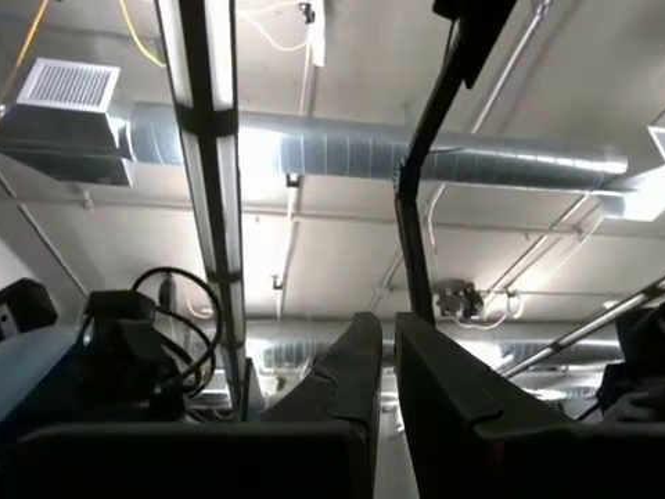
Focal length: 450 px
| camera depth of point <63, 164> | 85 in |
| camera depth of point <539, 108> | 100 in |
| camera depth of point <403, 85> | 93 in |
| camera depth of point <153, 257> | 141 in |
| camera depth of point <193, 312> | 159 in |
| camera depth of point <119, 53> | 86 in |
